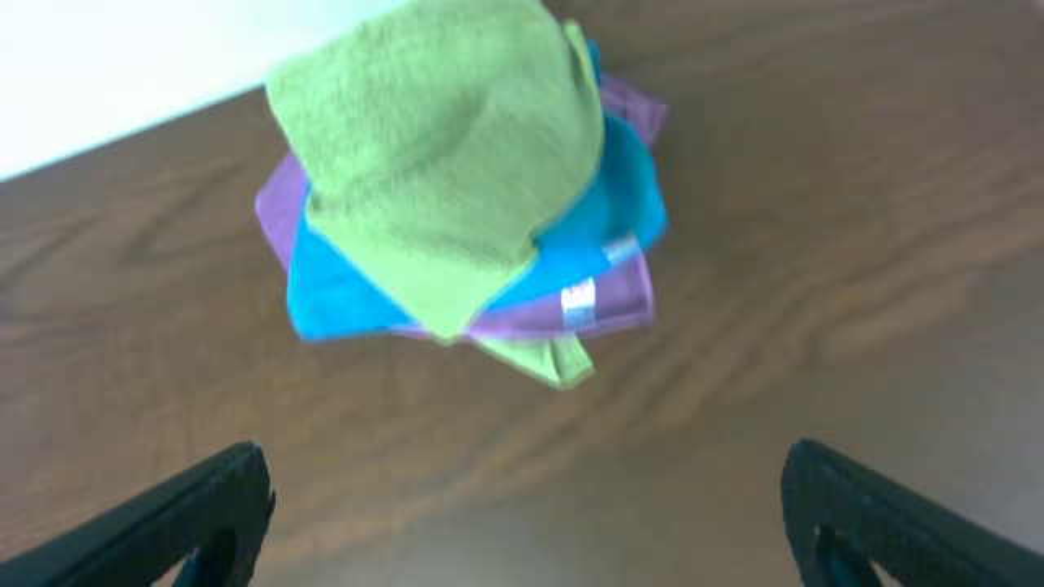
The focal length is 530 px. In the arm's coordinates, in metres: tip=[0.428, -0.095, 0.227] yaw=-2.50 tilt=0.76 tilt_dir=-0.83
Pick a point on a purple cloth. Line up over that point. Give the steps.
Purple cloth: pixel (625, 308)
Going straight down, the gripper lands at: (555, 477)
Gap right in the picture ~ 0.045 m
Gap up in the picture ~ 0.099 m
Picture right, in the arm's axes = (cos(yaw), sin(yaw)) = (cos(-2.50), sin(-2.50)) = (-0.801, -0.598)
Picture up, in the arm's axes = (-sin(yaw), cos(yaw)) = (0.598, -0.801)
Move = gap right * picture right + gap up * picture up = 0.045 * (-0.801, -0.598) + 0.099 * (0.598, -0.801) = (0.023, -0.106) m
New position = tip + move = (0.428, -0.095) + (0.023, -0.106) = (0.451, -0.201) m
Length of the move = sqrt(0.023**2 + (-0.106)**2) = 0.108 m
Lined up before the move (within 0.02 m)? 0.108 >= 0.02, so no
